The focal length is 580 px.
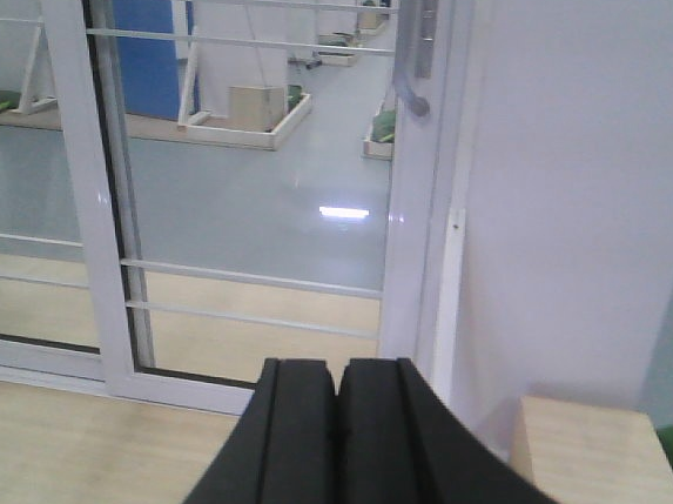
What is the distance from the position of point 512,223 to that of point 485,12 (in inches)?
14.55

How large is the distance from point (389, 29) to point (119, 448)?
103.8cm

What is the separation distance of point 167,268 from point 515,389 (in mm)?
781

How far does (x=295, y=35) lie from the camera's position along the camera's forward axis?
3.300 feet

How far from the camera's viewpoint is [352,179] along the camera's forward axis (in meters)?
1.108

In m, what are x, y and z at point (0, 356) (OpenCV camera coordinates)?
(-0.851, 0.265, 1.489)

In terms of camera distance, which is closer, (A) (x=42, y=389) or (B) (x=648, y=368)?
(B) (x=648, y=368)

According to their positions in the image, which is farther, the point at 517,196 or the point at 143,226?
the point at 143,226

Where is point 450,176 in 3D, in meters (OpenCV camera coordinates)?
(0.206, -0.137, 1.049)

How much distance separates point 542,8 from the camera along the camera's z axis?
0.914m

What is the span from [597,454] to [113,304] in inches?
40.65

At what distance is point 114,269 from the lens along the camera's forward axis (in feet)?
4.184

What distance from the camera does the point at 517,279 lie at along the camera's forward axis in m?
1.112

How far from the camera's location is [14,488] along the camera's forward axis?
119.6cm

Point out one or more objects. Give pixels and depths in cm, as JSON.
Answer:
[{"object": "grey curved pull handle", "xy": [409, 35], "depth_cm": 95.3}]

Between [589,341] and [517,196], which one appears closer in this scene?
[517,196]

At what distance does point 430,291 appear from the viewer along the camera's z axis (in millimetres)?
1152

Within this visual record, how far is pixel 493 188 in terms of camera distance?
3.437ft
